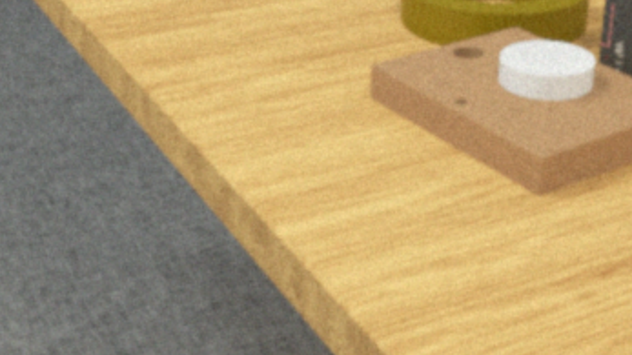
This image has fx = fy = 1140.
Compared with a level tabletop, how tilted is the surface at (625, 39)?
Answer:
~90°.
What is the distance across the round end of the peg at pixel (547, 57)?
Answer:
~46 millimetres.
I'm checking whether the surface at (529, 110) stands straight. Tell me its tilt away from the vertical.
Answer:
~90°.
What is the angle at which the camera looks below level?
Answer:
~28°.
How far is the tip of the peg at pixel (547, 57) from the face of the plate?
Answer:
~12 millimetres.
